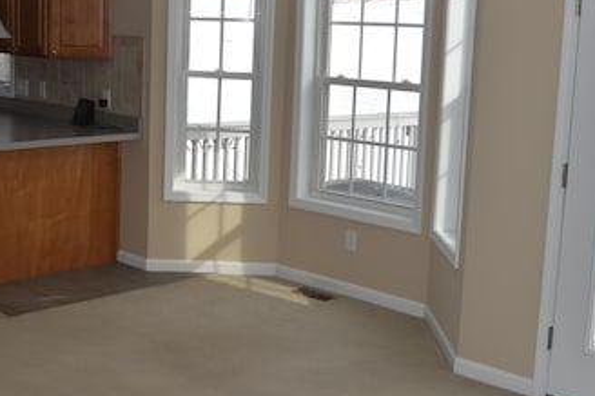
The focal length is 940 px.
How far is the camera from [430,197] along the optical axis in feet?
17.6

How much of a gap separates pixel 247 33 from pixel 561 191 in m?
2.61

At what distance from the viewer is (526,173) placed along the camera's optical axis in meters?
4.36

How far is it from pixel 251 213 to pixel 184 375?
1.92 meters

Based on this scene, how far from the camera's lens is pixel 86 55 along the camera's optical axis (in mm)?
6313

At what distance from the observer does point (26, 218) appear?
5918mm

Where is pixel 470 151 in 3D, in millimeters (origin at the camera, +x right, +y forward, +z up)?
(837, 4566, 224)

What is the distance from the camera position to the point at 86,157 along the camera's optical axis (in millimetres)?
6213

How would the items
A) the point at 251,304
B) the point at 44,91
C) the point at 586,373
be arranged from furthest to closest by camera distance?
the point at 44,91
the point at 251,304
the point at 586,373

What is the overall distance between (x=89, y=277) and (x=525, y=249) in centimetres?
297

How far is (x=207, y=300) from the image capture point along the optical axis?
566 centimetres

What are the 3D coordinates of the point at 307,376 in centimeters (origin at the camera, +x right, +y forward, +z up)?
(5, 455, -87)

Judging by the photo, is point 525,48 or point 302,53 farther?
point 302,53

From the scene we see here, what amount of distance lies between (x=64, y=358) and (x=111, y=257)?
189 cm

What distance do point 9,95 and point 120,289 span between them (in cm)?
242

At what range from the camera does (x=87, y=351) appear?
473cm

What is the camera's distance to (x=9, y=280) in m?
5.90

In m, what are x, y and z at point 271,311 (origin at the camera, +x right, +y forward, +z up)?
(-0.16, 5.51, -0.67)

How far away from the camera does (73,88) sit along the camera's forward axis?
22.1ft

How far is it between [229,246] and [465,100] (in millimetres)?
2153

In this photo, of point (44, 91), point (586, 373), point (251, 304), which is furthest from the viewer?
point (44, 91)

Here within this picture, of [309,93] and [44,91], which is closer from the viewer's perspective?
[309,93]
